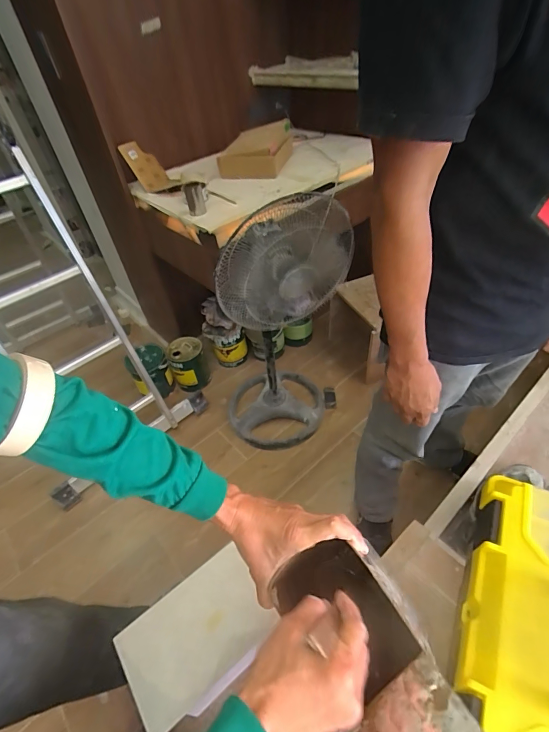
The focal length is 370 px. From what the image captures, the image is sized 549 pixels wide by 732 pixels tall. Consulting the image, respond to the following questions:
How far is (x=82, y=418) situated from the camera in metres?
0.352

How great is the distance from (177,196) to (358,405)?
104.2 cm

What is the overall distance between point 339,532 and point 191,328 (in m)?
1.573

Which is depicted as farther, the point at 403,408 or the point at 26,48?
the point at 26,48

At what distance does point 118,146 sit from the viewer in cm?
122.3

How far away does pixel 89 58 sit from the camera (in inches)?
41.78

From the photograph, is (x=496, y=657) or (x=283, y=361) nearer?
(x=496, y=657)

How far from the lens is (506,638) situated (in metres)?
0.403

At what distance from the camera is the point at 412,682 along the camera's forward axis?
315 mm

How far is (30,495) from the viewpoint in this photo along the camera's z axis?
4.705ft

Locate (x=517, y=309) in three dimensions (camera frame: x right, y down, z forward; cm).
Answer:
(36.8, -8.6, 56.0)

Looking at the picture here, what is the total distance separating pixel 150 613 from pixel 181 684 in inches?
5.66

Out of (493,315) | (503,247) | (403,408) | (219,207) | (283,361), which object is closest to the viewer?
(503,247)

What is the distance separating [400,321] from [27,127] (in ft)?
8.630

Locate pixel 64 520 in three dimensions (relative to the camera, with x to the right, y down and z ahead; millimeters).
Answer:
(-763, 564, 1344)

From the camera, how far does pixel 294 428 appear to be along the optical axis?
148.7cm

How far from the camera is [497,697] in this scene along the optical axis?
369 millimetres

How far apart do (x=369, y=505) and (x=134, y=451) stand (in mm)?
940

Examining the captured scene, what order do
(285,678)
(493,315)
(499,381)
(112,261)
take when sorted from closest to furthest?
(285,678)
(493,315)
(499,381)
(112,261)

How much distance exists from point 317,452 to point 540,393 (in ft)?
2.443

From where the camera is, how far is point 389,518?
117.4 cm

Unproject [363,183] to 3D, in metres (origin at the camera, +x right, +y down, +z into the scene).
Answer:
(0.319, -0.653, 1.318)

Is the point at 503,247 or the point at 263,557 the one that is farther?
the point at 503,247
